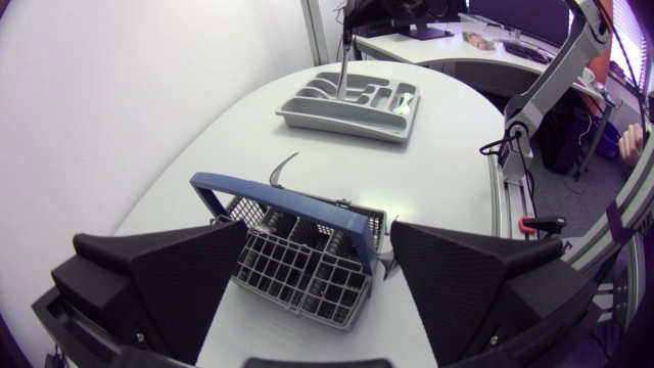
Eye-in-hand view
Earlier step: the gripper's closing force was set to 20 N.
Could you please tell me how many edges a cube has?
Twelve
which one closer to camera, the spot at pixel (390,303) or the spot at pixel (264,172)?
The spot at pixel (390,303).
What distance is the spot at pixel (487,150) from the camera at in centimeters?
45 centimeters.
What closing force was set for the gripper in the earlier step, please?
20 N
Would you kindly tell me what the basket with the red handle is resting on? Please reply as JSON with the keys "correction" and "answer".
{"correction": "The basket's handle is blue, not red.", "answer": "a white table"}
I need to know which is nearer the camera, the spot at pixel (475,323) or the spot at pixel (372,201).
The spot at pixel (475,323).
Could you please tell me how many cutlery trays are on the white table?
One
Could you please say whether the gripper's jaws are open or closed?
Open
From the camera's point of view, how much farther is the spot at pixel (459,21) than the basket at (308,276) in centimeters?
84 centimeters.
